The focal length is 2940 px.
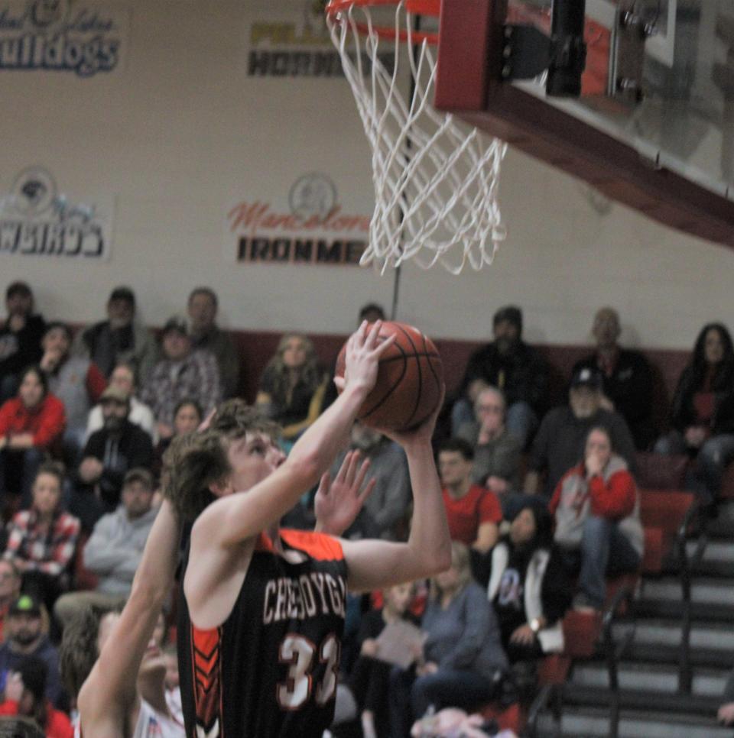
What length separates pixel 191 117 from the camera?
24219mm

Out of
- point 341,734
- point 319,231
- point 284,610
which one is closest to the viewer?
point 284,610

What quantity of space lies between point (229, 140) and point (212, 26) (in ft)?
3.30

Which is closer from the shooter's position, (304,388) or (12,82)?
(304,388)

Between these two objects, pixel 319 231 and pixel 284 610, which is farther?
pixel 319 231

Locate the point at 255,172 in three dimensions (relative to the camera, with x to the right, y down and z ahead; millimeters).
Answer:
(-905, -1602, 23922)

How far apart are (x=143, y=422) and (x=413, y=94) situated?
9542 mm

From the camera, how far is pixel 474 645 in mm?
15109

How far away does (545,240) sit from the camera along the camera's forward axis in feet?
73.3

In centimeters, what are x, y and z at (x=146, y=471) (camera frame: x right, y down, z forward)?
(-133, 62, 1778)

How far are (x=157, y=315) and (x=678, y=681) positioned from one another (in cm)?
860

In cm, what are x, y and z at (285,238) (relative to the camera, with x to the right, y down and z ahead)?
(-66, -105, 2373)

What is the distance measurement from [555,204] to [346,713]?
818 cm

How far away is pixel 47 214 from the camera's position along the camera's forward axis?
24.8 metres

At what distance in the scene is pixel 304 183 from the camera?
23.7 m

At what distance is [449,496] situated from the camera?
56.4 ft

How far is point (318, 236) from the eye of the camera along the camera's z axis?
77.4 feet

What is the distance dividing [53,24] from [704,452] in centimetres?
895

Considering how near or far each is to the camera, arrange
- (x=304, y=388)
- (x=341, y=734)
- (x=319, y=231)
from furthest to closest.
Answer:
(x=319, y=231) > (x=304, y=388) > (x=341, y=734)

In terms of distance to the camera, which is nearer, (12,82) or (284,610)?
(284,610)

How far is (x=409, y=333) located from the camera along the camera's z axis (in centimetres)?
693

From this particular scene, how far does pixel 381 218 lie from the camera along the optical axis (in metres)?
10.1

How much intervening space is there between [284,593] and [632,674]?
10.4 meters
